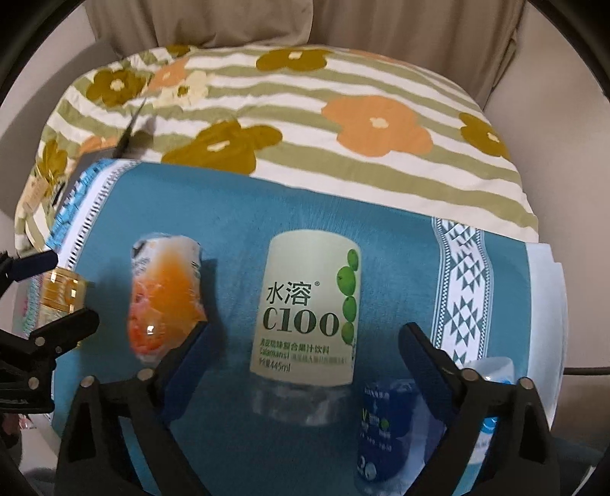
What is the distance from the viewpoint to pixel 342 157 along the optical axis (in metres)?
0.465

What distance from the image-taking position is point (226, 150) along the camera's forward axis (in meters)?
0.471

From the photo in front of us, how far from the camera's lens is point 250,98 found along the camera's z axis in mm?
547

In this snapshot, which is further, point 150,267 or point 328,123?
point 328,123

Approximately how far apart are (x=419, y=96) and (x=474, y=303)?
724 millimetres

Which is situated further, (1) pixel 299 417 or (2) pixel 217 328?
(2) pixel 217 328

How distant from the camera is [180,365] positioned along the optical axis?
0.239 feet

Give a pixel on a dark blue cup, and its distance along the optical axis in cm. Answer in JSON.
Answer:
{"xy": [385, 431], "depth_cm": 10.0}

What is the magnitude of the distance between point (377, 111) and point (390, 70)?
32.2cm

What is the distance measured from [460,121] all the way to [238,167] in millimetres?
695

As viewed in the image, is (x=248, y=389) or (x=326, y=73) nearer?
(x=248, y=389)

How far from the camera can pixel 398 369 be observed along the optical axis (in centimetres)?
15.9

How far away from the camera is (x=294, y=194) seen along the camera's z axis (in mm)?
220

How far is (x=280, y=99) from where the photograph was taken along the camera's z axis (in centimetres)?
53.5

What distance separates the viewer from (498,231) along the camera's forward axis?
351mm

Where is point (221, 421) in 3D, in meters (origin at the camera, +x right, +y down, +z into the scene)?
(-0.066, 0.126, 0.144)

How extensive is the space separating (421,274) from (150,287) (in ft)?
0.683

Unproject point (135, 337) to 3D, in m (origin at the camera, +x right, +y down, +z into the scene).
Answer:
(-0.104, 0.047, 0.110)

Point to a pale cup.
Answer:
(492, 377)
